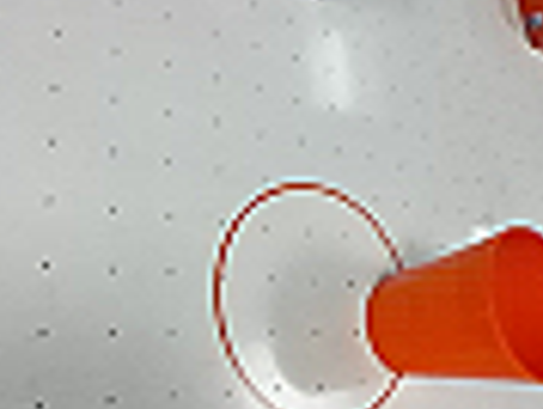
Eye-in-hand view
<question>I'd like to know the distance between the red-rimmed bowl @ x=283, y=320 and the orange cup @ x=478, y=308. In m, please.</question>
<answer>around 0.090 m</answer>
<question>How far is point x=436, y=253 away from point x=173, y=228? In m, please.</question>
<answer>around 0.172 m</answer>
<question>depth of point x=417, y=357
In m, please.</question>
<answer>around 0.263 m</answer>
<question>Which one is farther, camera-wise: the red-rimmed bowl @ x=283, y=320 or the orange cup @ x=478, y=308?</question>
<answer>the red-rimmed bowl</answer>
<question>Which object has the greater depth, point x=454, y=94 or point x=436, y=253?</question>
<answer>point x=454, y=94</answer>
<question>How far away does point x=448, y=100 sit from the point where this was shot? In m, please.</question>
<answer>around 0.390 m</answer>
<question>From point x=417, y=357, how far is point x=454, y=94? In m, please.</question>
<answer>around 0.212 m</answer>
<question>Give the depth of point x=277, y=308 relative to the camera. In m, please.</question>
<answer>around 0.265 m</answer>
